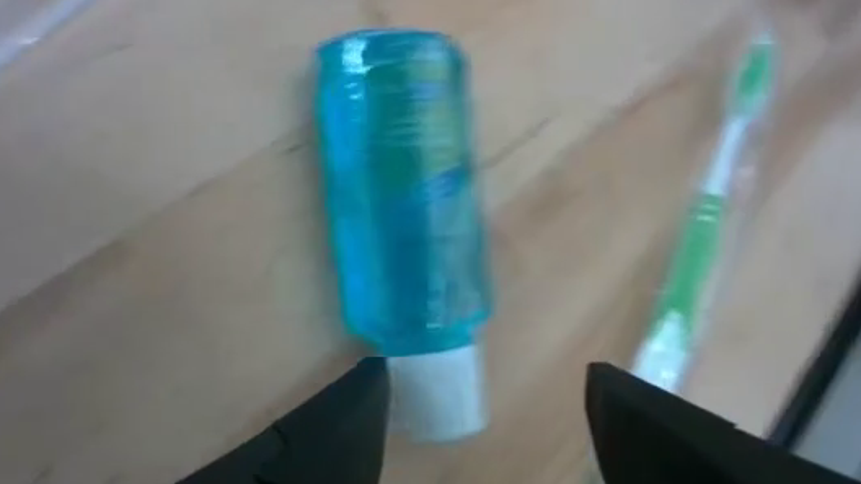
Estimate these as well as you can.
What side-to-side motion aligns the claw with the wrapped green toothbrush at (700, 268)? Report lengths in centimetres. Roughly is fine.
right 8 centimetres
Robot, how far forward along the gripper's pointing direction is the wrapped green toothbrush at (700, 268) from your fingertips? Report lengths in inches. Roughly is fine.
~3 inches
